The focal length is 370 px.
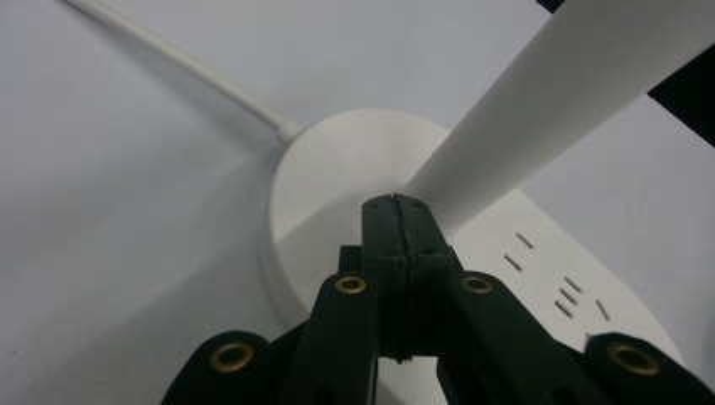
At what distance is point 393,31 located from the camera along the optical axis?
22.8 cm

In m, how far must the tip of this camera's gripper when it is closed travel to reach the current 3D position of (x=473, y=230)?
0.038

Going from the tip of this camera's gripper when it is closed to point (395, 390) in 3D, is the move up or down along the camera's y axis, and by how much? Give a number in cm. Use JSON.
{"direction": "down", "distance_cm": 4.3}

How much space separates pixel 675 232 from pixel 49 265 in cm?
31.5

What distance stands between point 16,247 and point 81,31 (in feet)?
0.320

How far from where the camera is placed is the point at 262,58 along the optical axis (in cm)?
18.2

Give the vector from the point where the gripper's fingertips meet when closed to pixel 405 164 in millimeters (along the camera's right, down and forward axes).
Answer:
(8, -22, 25)

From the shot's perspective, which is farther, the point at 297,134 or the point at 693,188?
the point at 693,188

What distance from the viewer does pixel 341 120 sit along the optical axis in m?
0.139

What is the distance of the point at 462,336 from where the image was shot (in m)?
0.063

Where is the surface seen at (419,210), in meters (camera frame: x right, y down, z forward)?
(0.015, 0.002, 0.091)

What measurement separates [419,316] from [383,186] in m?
0.062

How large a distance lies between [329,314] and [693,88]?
0.423 metres

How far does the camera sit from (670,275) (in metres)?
0.206

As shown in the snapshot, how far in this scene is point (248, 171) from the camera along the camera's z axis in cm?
14.9

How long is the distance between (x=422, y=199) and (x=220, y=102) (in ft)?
0.362

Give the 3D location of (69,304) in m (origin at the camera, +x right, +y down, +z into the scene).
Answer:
(-0.087, 0.031, 0.109)

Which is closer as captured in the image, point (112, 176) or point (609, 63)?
point (609, 63)

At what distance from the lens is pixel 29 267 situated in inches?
4.34

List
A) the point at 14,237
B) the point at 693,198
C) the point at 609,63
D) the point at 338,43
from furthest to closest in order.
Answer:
1. the point at 693,198
2. the point at 338,43
3. the point at 14,237
4. the point at 609,63

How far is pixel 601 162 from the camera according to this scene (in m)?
0.236

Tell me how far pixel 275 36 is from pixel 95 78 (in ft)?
0.282

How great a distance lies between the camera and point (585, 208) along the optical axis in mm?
210

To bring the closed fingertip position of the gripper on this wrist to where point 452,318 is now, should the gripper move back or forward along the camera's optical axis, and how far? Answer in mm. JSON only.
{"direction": "back", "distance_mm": 47}

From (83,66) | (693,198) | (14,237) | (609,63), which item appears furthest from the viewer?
(693,198)

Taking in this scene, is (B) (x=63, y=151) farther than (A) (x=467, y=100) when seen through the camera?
No

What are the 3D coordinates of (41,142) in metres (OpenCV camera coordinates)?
(-0.112, -0.021, 0.128)
